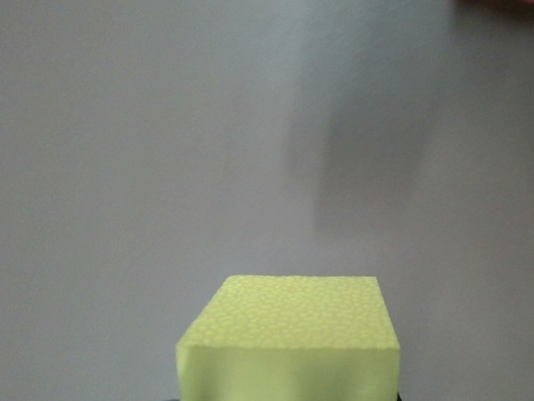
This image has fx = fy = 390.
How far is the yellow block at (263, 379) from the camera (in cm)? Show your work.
Physical span ≈ 5.9 cm
Endpoints: (179, 379), (397, 379)
Span in pixels = 397 - 179 = 218 px
Depth = focal length · physical span / span in pixels = 390 · 5.9 / 218 = 10.6 cm
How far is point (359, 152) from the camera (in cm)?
27.9
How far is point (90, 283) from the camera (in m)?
0.306
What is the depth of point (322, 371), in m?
0.104
